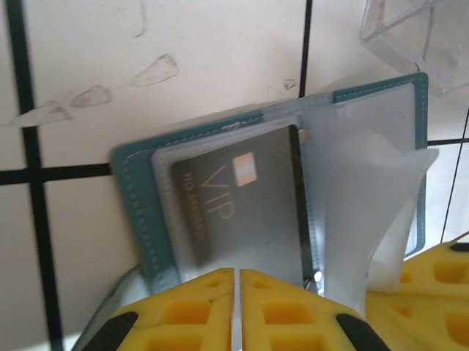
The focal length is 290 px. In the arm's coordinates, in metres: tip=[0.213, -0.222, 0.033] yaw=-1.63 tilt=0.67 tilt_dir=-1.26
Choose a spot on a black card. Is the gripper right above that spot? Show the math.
Black card: pixel (239, 190)
Spot straight below the gripper: (211, 261)
Error right in the picture ≈ 0.014 m
Error up in the picture ≈ 0.025 m
Picture right, in the arm's axes = (cos(yaw), sin(yaw)) = (cos(-1.63), sin(-1.63)) = (-0.059, -0.998)
Picture up, in the arm's axes = (-sin(yaw), cos(yaw)) = (0.998, -0.059)
Move = error right × picture right + error up × picture up = 0.014 × (-0.059, -0.998) + 0.025 × (0.998, -0.059) = (0.024, -0.015) m
Goal = tip + move = (0.213, -0.222) + (0.024, -0.015) = (0.237, -0.237) m
Distance to move = √(0.024² + (-0.015)²) = 0.028 m
Lined up (within 0.02 m)? 0.028 ≥ 0.02, so no
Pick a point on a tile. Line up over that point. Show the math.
Tile: pixel (206, 58)
Spot straight below the gripper: (211, 261)
Error right in the picture ≈ 0.005 m
Error up in the picture ≈ 0.071 m
Picture right, in the arm's axes = (cos(yaw), sin(yaw)) = (cos(-1.63), sin(-1.63)) = (-0.059, -0.998)
Picture up, in the arm's axes = (-sin(yaw), cos(yaw)) = (0.998, -0.059)
Move = error right × picture right + error up × picture up = 0.005 × (-0.059, -0.998) + 0.071 × (0.998, -0.059) = (0.071, -0.009) m
Goal = tip + move = (0.213, -0.222) + (0.071, -0.009) = (0.284, -0.231) m
Distance to move = √(0.071² + (-0.009)²) = 0.072 m
Lined up to begin with (within 0.02 m)? 0.072 ≥ 0.02, so no
